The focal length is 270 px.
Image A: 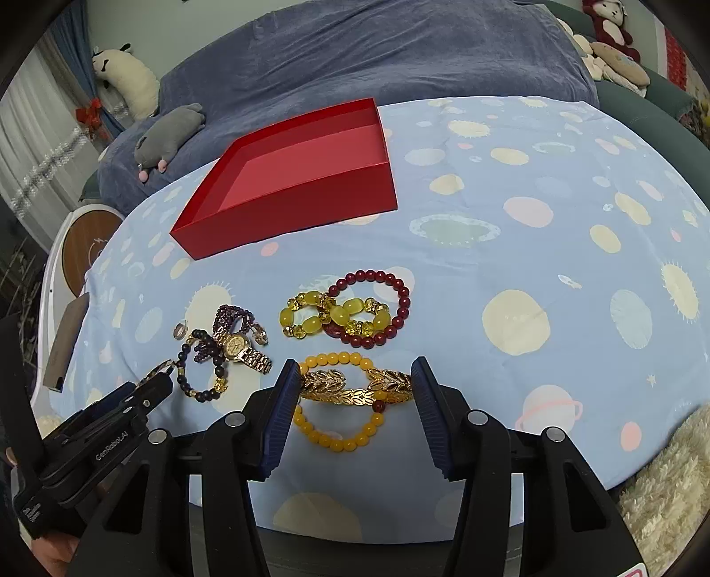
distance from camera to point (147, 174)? 88.2 cm
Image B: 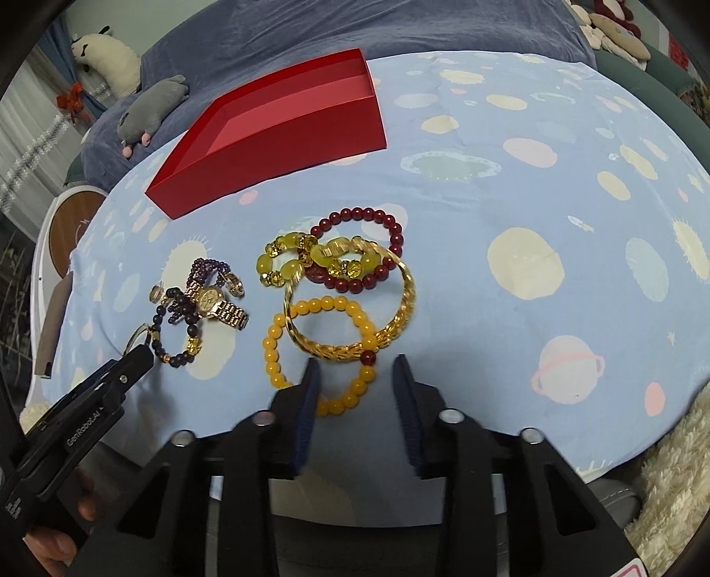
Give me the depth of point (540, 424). 9.3 cm
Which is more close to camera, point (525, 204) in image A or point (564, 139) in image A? point (525, 204) in image A
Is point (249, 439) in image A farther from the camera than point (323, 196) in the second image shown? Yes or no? no
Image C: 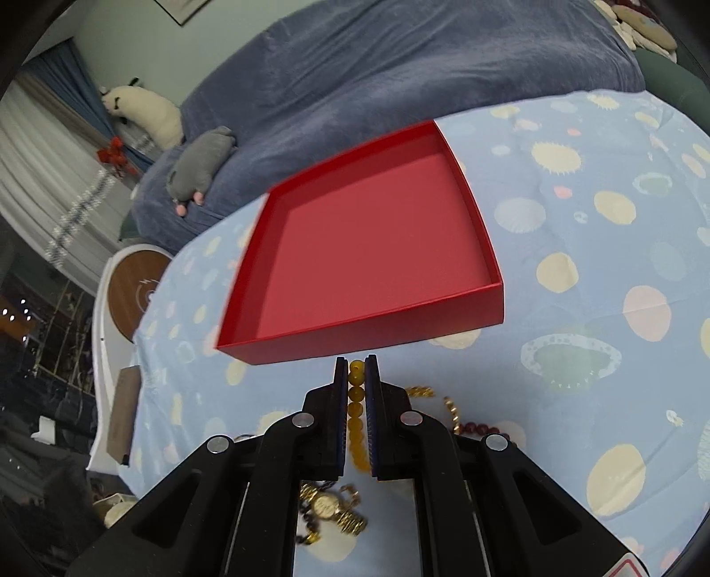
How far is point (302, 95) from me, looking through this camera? 92.7 cm
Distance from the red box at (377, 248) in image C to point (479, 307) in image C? 13.2 cm
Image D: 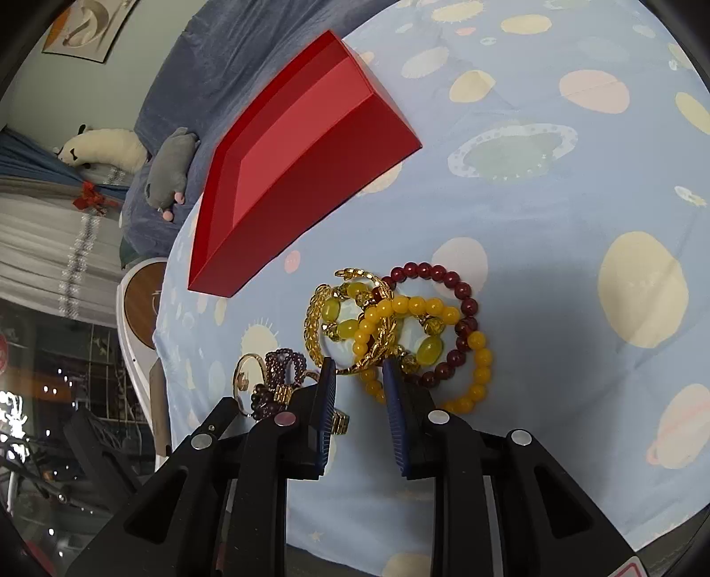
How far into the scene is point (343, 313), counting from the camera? 16.0 cm
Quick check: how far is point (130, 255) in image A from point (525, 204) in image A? 59.1 cm
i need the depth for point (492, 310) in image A 16.1 cm
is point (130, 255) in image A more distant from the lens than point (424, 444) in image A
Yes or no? yes
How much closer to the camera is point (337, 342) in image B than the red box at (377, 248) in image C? 12.3 cm
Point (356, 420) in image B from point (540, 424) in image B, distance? 8.5 cm
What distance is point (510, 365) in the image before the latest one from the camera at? 15.2 cm
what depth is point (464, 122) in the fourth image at 12.8 cm
